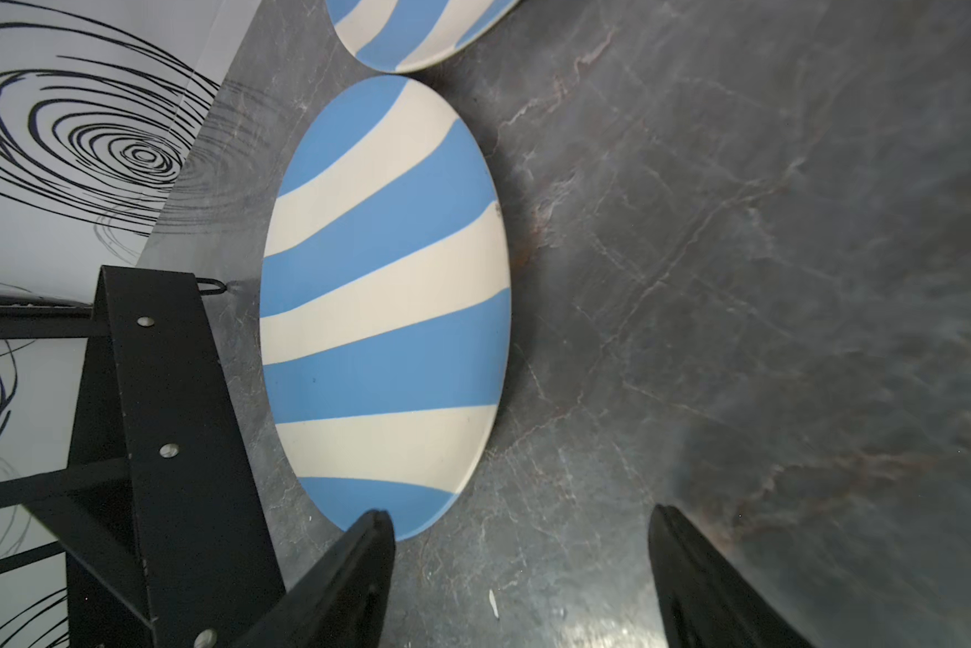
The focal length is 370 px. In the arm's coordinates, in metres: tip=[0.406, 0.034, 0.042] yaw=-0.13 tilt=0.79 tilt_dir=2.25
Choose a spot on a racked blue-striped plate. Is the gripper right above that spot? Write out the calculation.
Racked blue-striped plate: at (385, 266)
Where the gripper would land: (582, 485)
Gap right in the image ≈ -0.101 m
Gap up in the image ≈ 0.077 m
Image right, in the arm's axes = (cos(yaw), sin(yaw)) = (cos(-0.13), sin(-0.13)) = (0.992, -0.130)
Image up, in the arm's axes = (-sin(yaw), cos(yaw)) = (0.130, 0.992)
Move = gap right × image right + gap up × image up = -0.101 × (0.992, -0.130) + 0.077 × (0.130, 0.992) = (-0.090, 0.090) m
Goal = tip + move = (0.406, 0.034) + (-0.090, 0.090) = (0.316, 0.124) m
Distance to move = √((-0.090)² + 0.090²) = 0.127 m
Lined up (within 0.02 m)? 0.127 ≥ 0.02, so no
